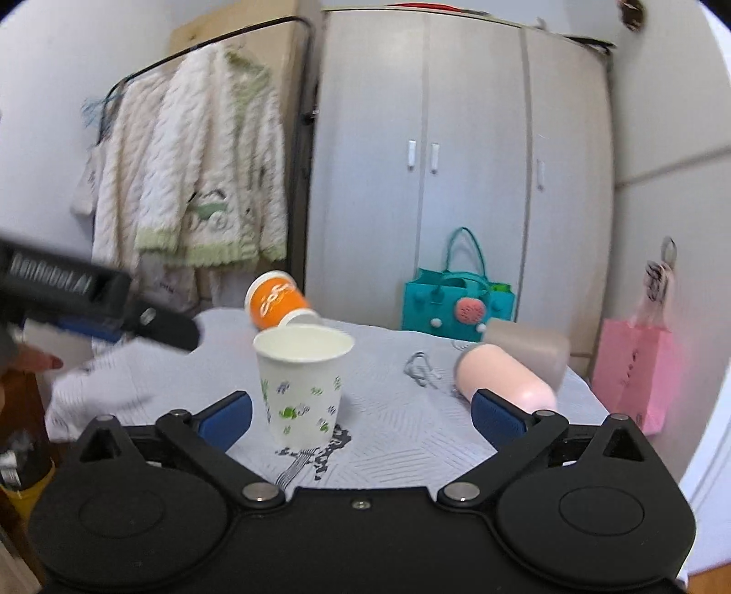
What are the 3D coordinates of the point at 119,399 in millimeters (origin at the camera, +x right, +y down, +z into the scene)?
(-226, 77, 255)

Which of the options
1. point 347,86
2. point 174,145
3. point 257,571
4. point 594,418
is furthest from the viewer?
point 347,86

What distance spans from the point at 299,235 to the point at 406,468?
1165 millimetres

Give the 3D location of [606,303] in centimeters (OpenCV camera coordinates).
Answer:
(88.6, -5.1, 98.5)

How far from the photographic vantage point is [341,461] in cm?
23.3

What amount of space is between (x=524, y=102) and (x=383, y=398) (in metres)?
1.09

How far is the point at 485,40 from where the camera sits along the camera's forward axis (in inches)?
32.08

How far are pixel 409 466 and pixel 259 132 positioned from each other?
999 mm

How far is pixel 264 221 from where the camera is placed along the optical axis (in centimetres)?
100.6

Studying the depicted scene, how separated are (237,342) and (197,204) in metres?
0.49

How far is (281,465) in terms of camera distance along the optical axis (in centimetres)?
22.0

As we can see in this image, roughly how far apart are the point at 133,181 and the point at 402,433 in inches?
39.55

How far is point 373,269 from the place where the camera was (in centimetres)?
106.3

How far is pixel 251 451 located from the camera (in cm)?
22.9

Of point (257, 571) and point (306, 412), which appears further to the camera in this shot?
point (306, 412)

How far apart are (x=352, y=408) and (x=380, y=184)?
855 mm

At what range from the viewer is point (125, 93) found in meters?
0.68

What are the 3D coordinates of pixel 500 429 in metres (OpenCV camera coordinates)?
(0.047, 0.037, 0.102)

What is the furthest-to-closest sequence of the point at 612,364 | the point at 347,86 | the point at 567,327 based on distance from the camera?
the point at 567,327 → the point at 347,86 → the point at 612,364

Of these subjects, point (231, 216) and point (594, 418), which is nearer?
point (594, 418)

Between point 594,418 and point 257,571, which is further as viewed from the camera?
point 594,418

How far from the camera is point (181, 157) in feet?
2.12

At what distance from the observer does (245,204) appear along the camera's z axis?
2.888 ft
